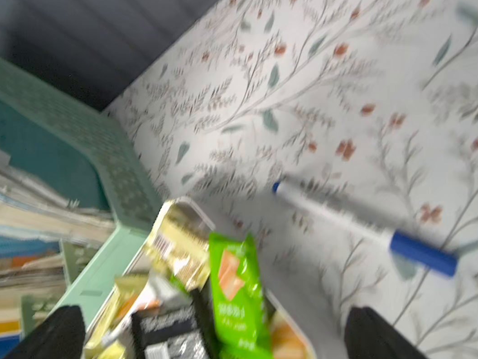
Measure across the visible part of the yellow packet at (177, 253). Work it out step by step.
Real size: about 5.8 cm
Edge pixels: (164, 274), (197, 223)
Size in pixels = sqrt((197 - 164)^2 + (274 - 223)^2) = 61 px
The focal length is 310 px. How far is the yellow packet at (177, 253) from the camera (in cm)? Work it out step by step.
Distance from the camera = focal length * real size / size in pixels = 310 * 5.8 / 61 = 29.5 cm
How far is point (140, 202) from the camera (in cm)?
35.7
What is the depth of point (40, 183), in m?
0.255
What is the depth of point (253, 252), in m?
0.217
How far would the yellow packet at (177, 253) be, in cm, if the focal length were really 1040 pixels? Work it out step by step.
Distance from the camera = focal length * real size / size in pixels = 1040 * 5.8 / 61 = 98.9 cm
